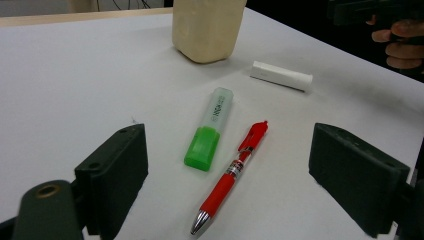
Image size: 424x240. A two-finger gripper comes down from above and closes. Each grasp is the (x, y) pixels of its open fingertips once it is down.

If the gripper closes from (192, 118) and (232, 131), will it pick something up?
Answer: Yes

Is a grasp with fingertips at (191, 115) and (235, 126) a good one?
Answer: Yes

